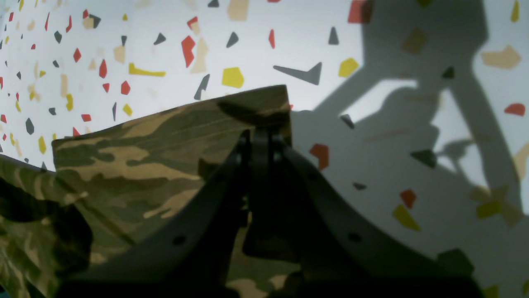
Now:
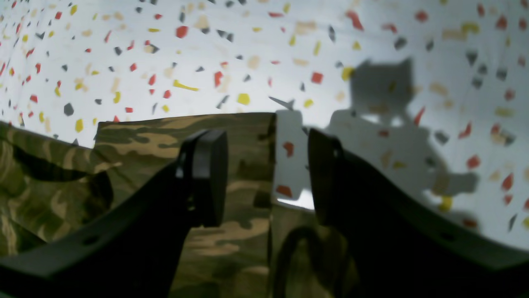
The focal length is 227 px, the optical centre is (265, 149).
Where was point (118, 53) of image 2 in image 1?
[58, 39]
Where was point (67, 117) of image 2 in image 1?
[30, 136]
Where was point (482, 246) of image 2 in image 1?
on the gripper
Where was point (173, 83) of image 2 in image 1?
[129, 69]
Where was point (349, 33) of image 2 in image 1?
out of view
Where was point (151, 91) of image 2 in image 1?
[105, 86]
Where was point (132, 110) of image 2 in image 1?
[90, 117]
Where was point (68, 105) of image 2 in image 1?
[28, 120]
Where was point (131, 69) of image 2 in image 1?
[76, 59]
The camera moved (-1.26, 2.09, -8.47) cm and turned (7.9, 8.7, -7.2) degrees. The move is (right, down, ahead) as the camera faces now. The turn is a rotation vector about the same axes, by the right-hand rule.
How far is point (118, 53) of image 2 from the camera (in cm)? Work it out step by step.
In image 1: (58, 39)
Lens distortion: small
With the camera's turn undone = (58, 39) rotated by (-7.9, -8.7, 7.2) degrees = (19, 33)
Parallax in x = 19 - 118 = -99 px
Pixels from centre = 19 - 265 = -246 px
Depth = (focal length · move right - pixels from centre · move ahead) / parallax = (227 · (-1.26) - (-246) · (-8.47)) / (-99) = (-286.02 - 2083.62) / (-99) = -2369.64 / (-99) = 23.9 cm
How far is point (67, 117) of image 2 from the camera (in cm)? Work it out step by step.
In image 1: (30, 136)
Lens distortion: small
With the camera's turn undone = (30, 136) rotated by (-7.9, -8.7, 7.2) degrees = (-50, 130)
Parallax in x = -50 - 67 = -117 px
Pixels from centre = -50 - 265 = -315 px
Depth = (focal length · move right - pixels from centre · move ahead) / parallax = (227 · (-1.26) - (-315) · (-8.47)) / (-117) = (-286.02 - 2668.05) / (-117) = -2954.07 / (-117) = 25.2 cm
